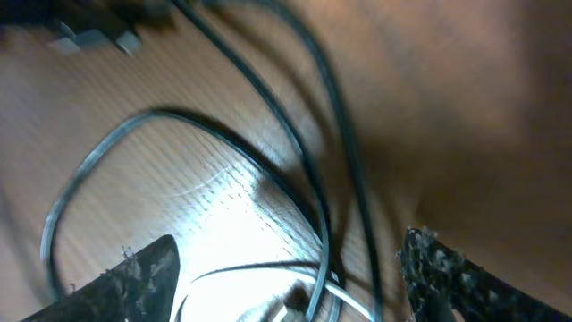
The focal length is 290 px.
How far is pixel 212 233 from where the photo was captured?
0.456 feet

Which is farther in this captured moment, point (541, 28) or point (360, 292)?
point (360, 292)

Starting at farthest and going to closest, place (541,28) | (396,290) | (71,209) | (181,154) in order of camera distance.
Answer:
(71,209), (181,154), (396,290), (541,28)

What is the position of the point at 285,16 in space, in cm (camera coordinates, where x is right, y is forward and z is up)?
(0.1, 11.9, 5.9)

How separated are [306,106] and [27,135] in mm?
163

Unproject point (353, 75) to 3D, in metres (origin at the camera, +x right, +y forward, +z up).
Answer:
(0.028, 0.114, 0.033)

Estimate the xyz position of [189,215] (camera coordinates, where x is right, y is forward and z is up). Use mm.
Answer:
(-46, 141, -27)

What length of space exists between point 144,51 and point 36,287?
0.528ft

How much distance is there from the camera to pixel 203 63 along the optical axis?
131 mm

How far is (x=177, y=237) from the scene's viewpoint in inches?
5.70

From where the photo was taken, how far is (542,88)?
9.8 cm

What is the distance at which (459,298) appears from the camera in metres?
0.065

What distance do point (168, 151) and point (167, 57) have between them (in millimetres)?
44

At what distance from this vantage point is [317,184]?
12.3cm

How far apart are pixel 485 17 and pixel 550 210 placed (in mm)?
72

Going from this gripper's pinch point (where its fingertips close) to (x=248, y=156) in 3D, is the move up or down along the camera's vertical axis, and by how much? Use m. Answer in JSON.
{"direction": "up", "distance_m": 0.036}

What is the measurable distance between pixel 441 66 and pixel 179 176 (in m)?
0.122

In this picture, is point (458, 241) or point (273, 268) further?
point (273, 268)

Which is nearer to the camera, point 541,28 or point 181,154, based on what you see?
point 541,28

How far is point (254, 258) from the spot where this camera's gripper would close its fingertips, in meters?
0.043

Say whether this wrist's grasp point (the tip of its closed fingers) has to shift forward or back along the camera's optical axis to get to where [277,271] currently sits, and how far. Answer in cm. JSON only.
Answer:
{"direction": "forward", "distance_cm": 3.7}

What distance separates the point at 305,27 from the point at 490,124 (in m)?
0.079

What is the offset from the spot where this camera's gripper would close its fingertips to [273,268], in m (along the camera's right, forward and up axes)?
(-0.004, 0.038, -0.015)

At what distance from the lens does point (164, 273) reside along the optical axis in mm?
86

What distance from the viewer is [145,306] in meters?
0.079

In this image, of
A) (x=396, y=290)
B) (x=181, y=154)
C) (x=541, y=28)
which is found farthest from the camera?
(x=181, y=154)

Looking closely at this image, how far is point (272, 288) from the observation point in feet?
0.438
